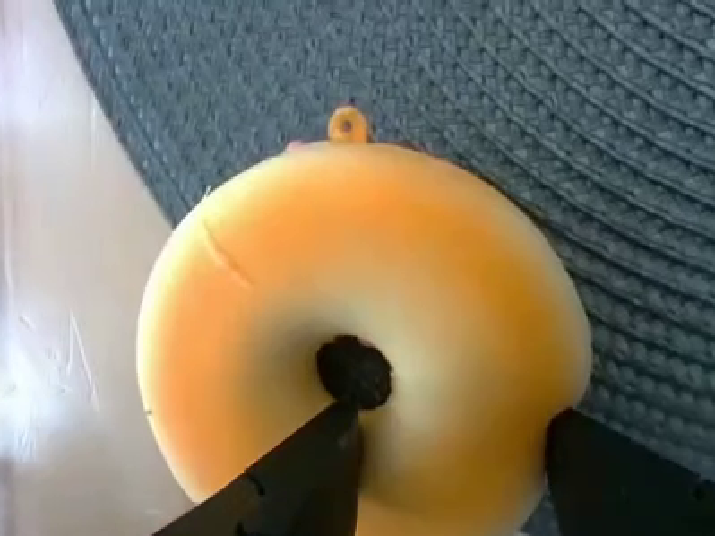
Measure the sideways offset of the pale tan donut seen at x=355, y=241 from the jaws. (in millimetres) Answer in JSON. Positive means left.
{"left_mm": 19}
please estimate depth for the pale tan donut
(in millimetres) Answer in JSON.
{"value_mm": 98}
